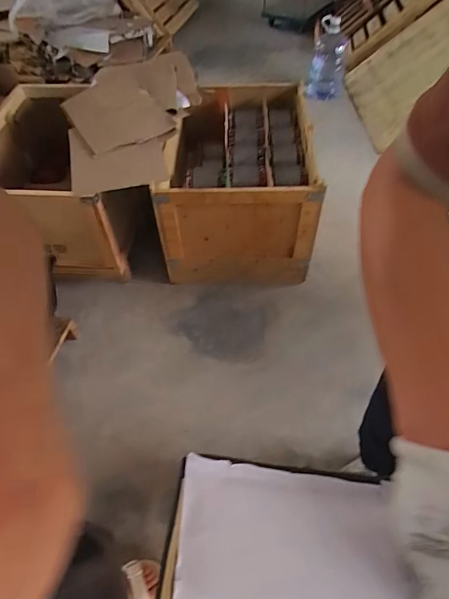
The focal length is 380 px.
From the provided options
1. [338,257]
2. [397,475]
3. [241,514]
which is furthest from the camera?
[338,257]

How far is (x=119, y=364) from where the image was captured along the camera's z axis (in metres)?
1.518

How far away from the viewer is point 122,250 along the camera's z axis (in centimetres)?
176.2

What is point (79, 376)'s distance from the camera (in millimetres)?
1506

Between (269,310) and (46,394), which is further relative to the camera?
(269,310)

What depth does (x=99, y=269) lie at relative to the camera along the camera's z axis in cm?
174.3

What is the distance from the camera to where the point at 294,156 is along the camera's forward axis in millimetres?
1899

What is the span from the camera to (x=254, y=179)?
164.4 centimetres

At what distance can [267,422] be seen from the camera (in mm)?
1361

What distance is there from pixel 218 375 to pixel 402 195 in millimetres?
1204

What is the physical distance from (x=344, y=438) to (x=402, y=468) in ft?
3.585

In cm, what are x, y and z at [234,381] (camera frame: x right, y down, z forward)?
(3.9, 31.5, 144.4)

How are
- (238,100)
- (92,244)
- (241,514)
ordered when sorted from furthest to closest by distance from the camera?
(238,100) → (92,244) → (241,514)

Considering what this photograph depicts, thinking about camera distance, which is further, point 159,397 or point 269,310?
point 269,310

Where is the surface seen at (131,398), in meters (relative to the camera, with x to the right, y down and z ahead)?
(-0.356, 0.379, 1.447)

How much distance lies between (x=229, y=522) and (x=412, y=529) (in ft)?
0.815

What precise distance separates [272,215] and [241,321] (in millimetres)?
495

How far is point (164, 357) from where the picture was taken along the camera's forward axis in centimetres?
154.1

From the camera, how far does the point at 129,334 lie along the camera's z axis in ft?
5.204

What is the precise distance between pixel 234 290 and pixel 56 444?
3.162 ft

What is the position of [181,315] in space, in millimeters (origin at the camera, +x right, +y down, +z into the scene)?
(-189, 72, 1674)

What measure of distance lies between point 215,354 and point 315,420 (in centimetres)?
50.8

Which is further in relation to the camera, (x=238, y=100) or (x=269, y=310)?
(x=238, y=100)
